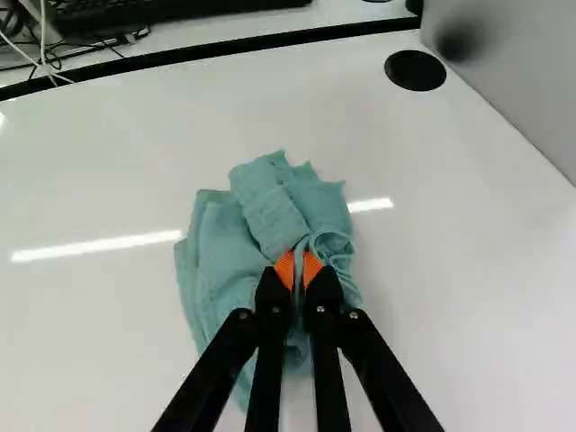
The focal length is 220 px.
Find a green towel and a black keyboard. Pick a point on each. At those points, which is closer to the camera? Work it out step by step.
Green towel: at (276, 209), depth ≈ 18.6 cm
Black keyboard: at (78, 17), depth ≈ 32.4 cm
Comparison: 18.6 < 32.4
Closer: green towel
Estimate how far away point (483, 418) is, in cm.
16.5
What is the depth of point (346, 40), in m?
0.343
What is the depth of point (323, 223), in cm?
18.5
